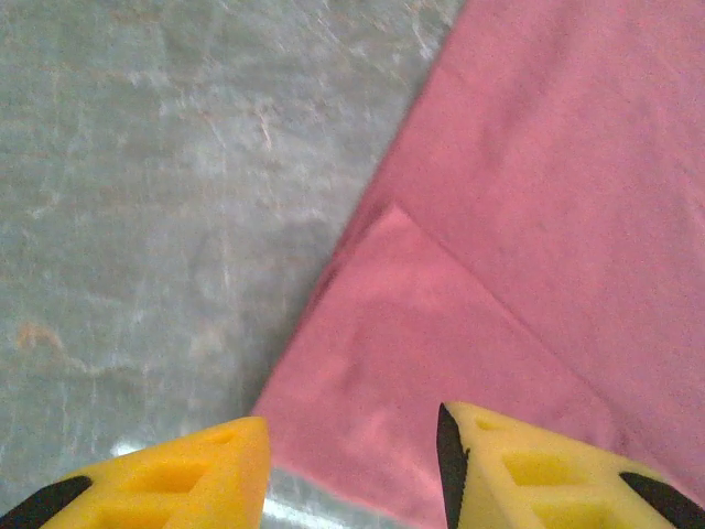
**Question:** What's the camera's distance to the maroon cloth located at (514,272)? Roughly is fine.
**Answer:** 214 millimetres.

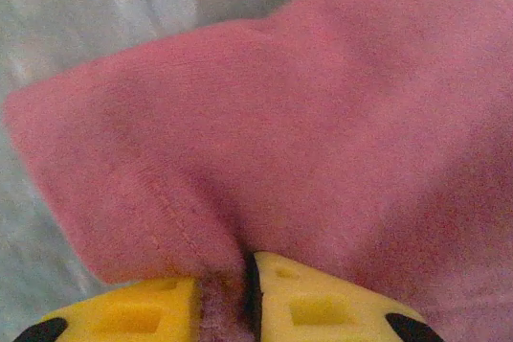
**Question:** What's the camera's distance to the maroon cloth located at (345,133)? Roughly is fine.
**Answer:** 83 millimetres.

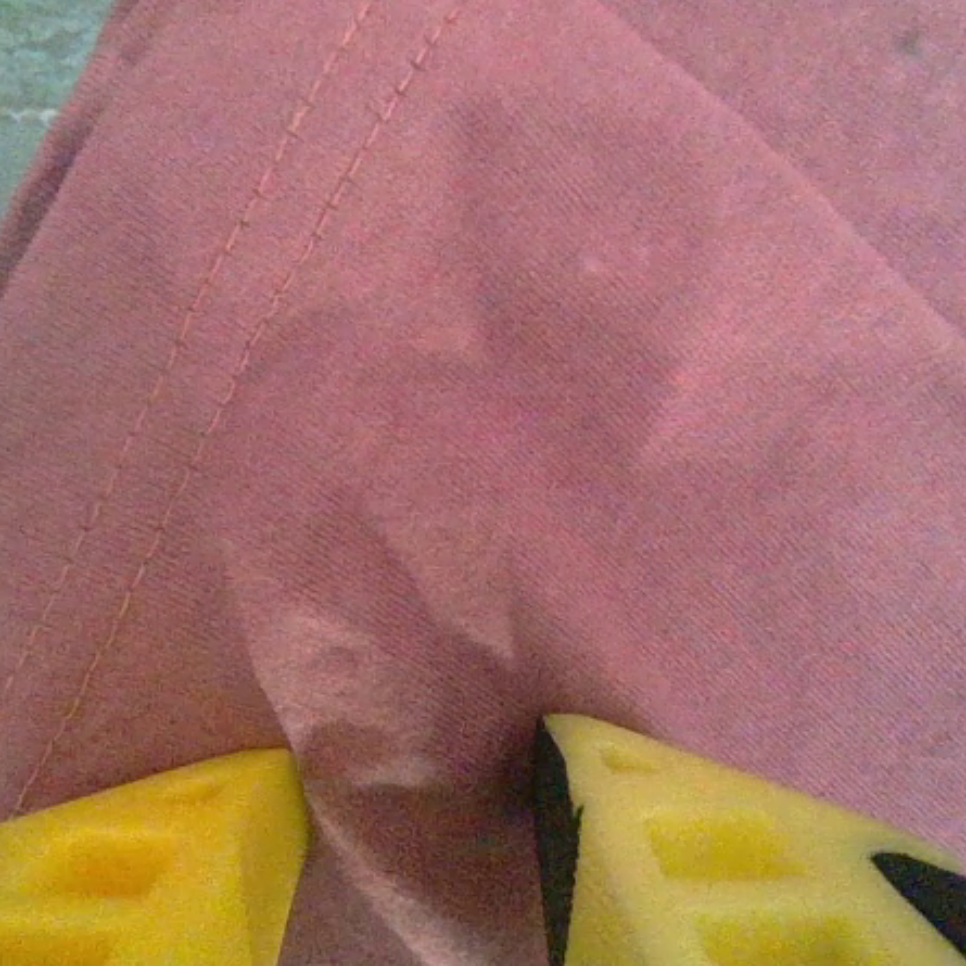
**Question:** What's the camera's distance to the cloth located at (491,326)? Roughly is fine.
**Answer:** 87 millimetres.

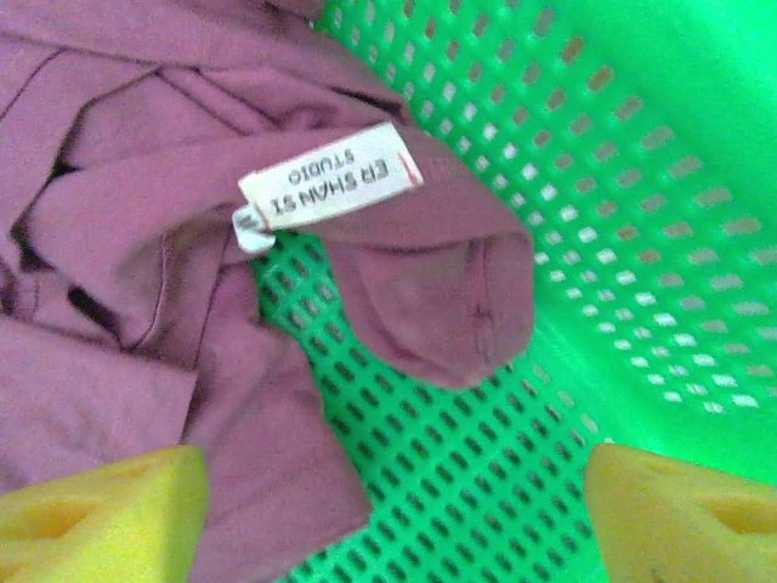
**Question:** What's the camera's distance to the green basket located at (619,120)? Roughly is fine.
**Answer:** 86 millimetres.

